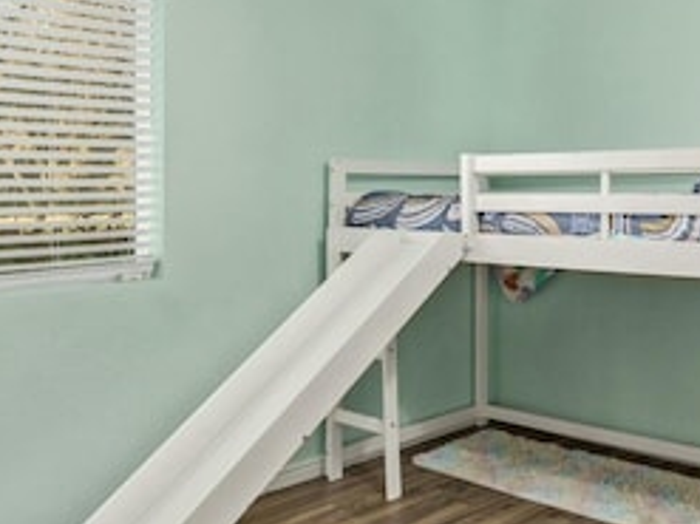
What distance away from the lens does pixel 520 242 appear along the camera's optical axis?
10.1 feet

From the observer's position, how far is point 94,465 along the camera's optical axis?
10.6 feet

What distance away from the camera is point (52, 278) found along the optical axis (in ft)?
10.2

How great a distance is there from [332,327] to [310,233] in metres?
0.63

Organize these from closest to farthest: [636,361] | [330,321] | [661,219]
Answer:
[661,219], [330,321], [636,361]

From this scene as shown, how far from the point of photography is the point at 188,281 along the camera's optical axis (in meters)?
3.42

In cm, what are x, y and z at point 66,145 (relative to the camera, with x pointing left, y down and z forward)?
(94, -40, 312)

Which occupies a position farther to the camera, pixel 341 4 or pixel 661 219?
pixel 341 4

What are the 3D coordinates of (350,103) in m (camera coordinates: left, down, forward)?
(-0.01, -0.71, 3.90)

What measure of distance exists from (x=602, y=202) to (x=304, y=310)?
3.93ft

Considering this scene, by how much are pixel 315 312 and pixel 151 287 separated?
1.94 ft

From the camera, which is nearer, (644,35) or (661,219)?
(661,219)

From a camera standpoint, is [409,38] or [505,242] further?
[409,38]

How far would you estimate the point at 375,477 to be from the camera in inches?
152

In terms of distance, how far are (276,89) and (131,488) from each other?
1.63 meters

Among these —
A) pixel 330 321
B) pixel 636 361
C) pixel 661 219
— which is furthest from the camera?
pixel 636 361

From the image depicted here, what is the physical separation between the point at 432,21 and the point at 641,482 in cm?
232

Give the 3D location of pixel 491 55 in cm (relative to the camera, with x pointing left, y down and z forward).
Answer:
(-75, -109, 453)

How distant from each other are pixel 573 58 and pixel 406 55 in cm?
82

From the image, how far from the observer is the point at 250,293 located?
361 cm

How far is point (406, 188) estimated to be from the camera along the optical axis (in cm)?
417

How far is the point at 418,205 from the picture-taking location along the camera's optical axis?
11.5ft

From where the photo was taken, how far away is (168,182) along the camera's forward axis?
10.9ft
